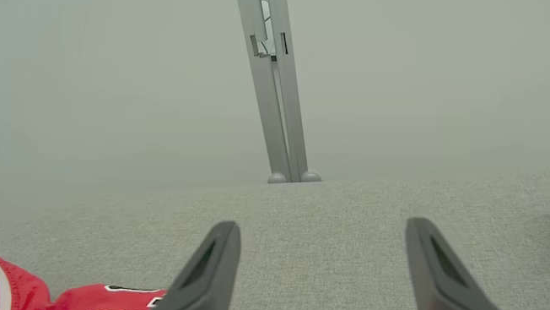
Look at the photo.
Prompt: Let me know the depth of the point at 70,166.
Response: 93.9 cm

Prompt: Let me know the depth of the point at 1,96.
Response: 89.8 cm

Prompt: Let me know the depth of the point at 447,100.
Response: 70.9 cm

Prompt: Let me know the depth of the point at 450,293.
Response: 7.6 cm

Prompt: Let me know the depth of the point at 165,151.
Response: 87.1 cm

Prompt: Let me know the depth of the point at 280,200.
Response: 47.2 cm

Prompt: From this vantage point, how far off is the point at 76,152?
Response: 92.0 cm

